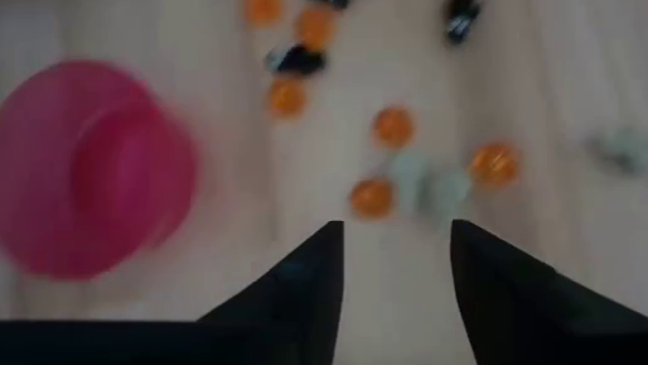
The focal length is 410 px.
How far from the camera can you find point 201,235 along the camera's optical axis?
25.6cm

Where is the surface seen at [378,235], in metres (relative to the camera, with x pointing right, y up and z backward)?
(0.031, -0.030, -0.232)

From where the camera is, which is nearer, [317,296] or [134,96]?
[317,296]

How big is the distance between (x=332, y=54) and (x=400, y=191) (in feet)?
0.30

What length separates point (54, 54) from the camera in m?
0.29

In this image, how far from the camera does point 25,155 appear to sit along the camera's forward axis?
276 mm

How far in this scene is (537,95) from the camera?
21.8cm

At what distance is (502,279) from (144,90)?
0.857 feet

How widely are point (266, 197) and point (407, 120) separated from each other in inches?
3.70

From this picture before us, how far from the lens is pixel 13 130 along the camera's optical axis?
272 millimetres

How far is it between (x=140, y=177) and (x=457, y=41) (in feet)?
0.68

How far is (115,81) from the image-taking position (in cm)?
27.8

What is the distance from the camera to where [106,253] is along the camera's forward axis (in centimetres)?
26.5

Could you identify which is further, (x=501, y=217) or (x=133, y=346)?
(x=501, y=217)

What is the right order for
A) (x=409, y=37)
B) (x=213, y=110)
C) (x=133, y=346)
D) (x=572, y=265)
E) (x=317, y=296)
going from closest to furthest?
1. (x=133, y=346)
2. (x=317, y=296)
3. (x=572, y=265)
4. (x=409, y=37)
5. (x=213, y=110)

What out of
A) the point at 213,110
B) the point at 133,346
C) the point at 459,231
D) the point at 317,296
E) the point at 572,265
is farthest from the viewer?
the point at 213,110

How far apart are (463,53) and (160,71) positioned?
0.19 metres

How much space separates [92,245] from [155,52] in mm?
128

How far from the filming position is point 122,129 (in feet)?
0.89

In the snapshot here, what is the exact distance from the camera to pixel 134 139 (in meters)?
0.27

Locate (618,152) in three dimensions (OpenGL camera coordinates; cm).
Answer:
(15.6, 1.6, -20.6)

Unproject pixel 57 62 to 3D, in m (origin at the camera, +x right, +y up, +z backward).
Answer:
(-0.181, 0.082, -0.292)
